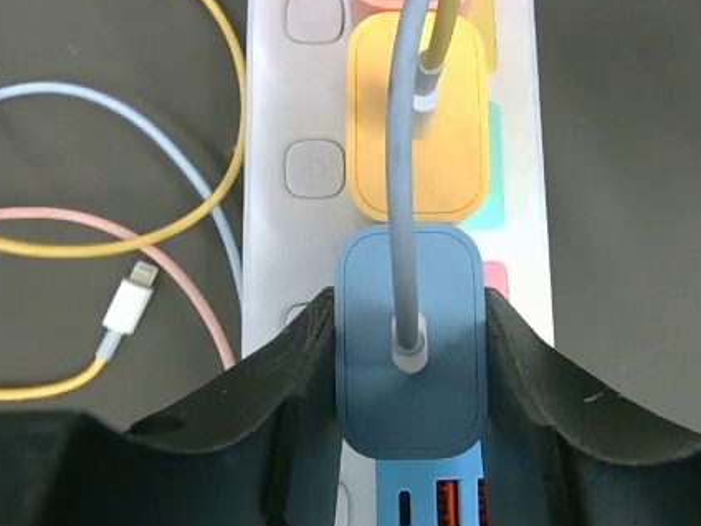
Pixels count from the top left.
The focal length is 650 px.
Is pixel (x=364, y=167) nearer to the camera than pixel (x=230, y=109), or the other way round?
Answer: Pixel (x=364, y=167)
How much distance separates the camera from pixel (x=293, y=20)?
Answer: About 17.0cm
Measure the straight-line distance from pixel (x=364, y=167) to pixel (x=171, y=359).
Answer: About 10.3cm
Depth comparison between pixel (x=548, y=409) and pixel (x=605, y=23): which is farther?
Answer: Pixel (x=605, y=23)
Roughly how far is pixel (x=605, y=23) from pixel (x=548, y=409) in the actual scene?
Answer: About 18.6cm
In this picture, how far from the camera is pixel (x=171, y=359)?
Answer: About 19.7cm
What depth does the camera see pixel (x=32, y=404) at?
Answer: About 19.2cm
